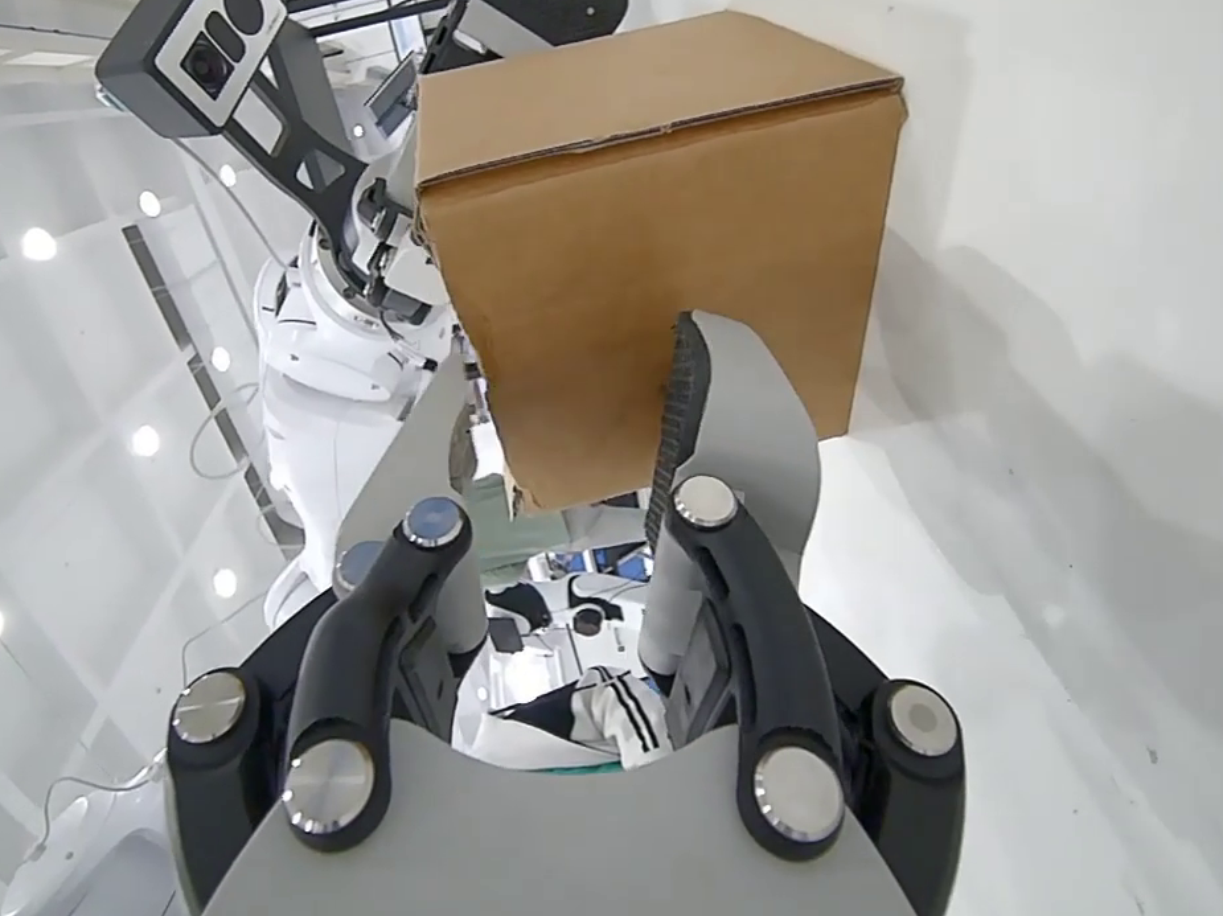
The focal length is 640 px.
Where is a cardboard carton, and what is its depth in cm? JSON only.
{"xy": [602, 189], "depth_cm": 10.6}
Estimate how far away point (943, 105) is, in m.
0.09
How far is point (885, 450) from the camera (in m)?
0.14
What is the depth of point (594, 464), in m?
0.14
